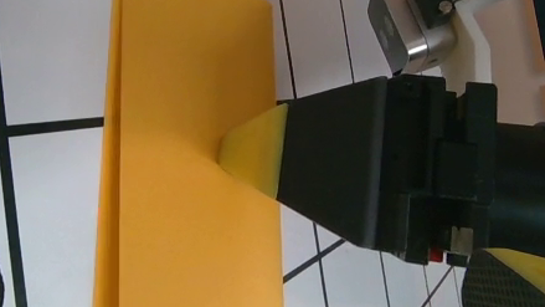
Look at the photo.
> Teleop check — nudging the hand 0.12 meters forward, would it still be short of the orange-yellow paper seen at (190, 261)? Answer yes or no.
no
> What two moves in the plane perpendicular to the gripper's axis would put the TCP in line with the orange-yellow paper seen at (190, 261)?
0.015 meters to the left, 0.075 meters down
